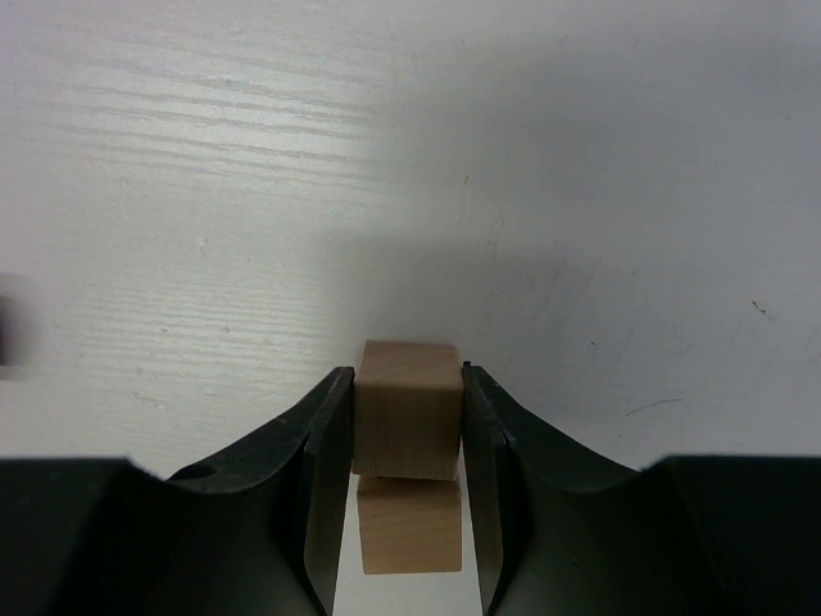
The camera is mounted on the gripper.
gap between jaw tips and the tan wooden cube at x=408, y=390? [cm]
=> 2.0 cm.
